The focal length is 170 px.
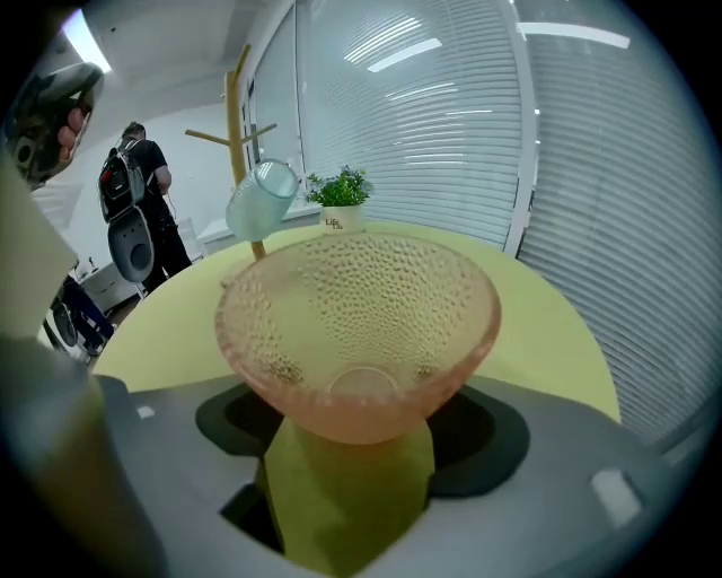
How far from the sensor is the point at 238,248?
42.9 centimetres

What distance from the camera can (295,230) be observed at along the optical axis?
545 millimetres

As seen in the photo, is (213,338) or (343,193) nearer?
(213,338)

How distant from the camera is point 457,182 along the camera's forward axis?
1.287 ft

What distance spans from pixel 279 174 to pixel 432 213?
0.472m

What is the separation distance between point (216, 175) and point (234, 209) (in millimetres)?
2823

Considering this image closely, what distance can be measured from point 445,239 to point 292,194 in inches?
14.15

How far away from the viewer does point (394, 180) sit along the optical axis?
0.542m

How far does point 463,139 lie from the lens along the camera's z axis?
32.2cm

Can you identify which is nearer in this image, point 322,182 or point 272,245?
point 322,182

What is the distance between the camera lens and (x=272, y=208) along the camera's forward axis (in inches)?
7.12

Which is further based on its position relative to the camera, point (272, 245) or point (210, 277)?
point (272, 245)

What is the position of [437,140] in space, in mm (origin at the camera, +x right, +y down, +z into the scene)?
(226, -410, 373)

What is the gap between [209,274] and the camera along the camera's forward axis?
0.291 m

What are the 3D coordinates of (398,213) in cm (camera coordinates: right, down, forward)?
(15.1, -26.0, 59.1)

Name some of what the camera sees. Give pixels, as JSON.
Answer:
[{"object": "pink-orange glass cup", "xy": [359, 340]}]

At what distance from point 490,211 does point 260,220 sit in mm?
505

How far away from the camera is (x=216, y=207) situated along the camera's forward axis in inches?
76.71
